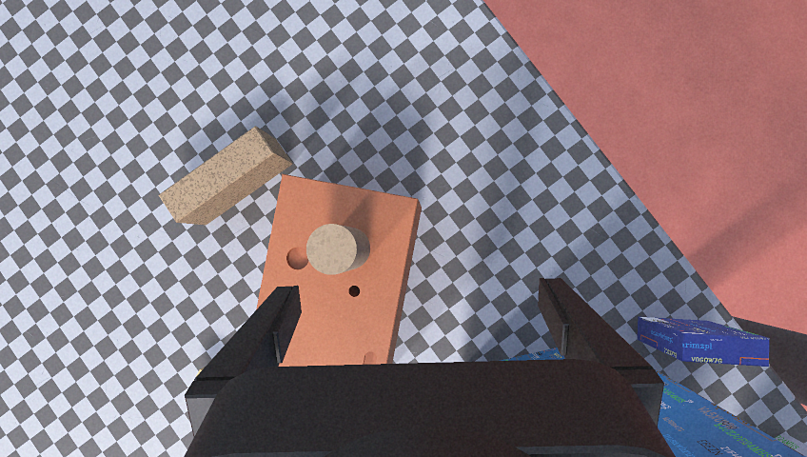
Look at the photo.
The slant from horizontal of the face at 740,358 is 1°.
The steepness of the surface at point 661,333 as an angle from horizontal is 90°.
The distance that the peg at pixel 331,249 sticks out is 0.05 m.
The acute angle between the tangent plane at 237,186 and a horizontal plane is 89°.
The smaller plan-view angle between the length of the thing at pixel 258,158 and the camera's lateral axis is 35°.
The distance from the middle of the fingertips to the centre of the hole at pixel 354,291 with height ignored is 0.04 m.
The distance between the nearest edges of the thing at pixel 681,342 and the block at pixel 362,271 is 0.15 m.
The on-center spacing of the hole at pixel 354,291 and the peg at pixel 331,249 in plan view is 0.02 m.
